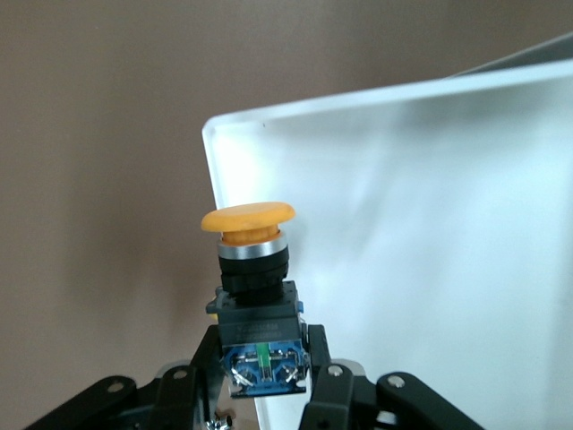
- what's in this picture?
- a black gripper is holding a push button switch with a yellow-orange cap, next to a white tray on a brown surface.
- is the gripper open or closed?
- closed around an object
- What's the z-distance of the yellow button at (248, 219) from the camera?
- 138 millimeters
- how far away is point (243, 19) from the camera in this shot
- 363 millimeters
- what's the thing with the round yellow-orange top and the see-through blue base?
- it's a mushroom-style push button switch.
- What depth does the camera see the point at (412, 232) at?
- 241 millimeters
